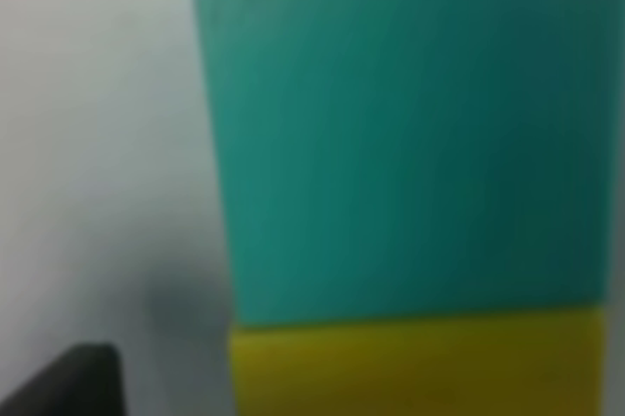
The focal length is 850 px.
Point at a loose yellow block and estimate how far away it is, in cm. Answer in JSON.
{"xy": [417, 404], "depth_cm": 10.0}
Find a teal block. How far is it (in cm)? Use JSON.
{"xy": [410, 103], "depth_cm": 8.7}
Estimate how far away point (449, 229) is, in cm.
9.3
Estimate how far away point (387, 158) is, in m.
0.089
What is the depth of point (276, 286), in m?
0.094
